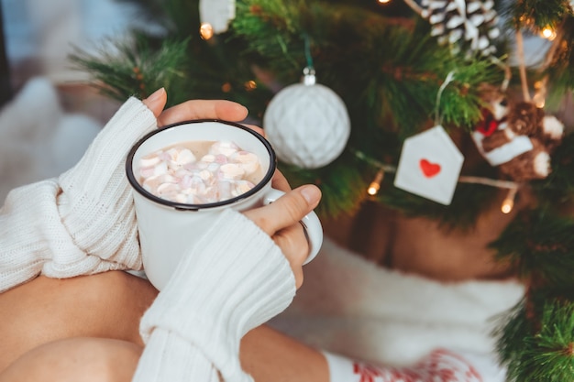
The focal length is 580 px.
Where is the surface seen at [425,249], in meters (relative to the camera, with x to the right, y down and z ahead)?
(0.26, 0.11, 1.10)

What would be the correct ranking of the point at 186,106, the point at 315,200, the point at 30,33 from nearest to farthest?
the point at 315,200 < the point at 186,106 < the point at 30,33

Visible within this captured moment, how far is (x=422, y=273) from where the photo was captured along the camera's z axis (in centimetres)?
108

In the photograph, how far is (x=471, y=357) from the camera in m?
0.92

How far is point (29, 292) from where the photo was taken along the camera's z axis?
24.2 inches

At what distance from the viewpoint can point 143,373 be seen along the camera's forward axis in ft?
1.50

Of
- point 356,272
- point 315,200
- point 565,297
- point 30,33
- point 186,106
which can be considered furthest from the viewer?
point 30,33

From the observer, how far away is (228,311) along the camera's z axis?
48 centimetres

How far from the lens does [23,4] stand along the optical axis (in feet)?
5.65

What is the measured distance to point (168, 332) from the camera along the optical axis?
0.46 metres

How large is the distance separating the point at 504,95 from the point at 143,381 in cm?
57

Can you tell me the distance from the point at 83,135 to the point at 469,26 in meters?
0.94

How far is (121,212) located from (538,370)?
488mm

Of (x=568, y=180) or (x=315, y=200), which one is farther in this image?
(x=568, y=180)

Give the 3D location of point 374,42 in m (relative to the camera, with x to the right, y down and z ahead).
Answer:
(0.12, -0.20, 0.79)

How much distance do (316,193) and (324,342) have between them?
0.53 metres

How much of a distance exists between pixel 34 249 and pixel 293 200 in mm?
283

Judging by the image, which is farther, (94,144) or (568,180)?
(568,180)

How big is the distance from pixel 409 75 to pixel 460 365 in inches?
17.9

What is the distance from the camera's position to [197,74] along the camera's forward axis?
98 cm

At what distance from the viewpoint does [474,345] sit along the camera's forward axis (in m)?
0.96

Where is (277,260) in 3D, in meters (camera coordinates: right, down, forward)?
(-0.01, 0.06, 0.49)

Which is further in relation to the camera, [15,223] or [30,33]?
[30,33]
